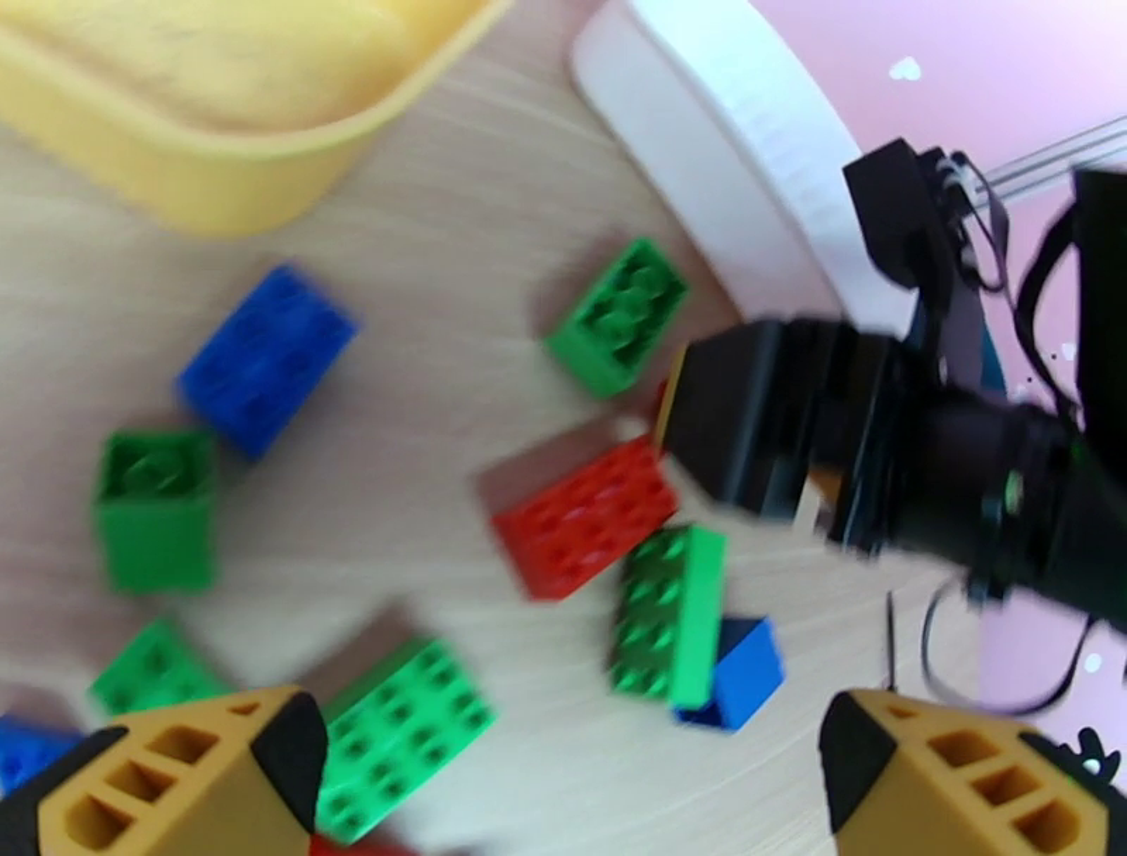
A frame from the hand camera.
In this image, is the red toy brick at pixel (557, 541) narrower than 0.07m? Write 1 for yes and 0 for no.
1
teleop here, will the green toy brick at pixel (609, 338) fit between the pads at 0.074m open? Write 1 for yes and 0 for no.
1
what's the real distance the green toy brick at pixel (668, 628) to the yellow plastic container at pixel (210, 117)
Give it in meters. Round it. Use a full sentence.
The 3D distance between the green toy brick at pixel (668, 628) and the yellow plastic container at pixel (210, 117) comes to 0.24m.
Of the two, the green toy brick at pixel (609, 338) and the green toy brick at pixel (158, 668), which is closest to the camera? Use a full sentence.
Between the green toy brick at pixel (609, 338) and the green toy brick at pixel (158, 668), the one that comes first in depth is the green toy brick at pixel (158, 668).
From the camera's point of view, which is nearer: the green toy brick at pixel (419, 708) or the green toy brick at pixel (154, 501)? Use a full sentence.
In this photo, of the green toy brick at pixel (419, 708) and the green toy brick at pixel (154, 501), the one closer to the camera is the green toy brick at pixel (154, 501).
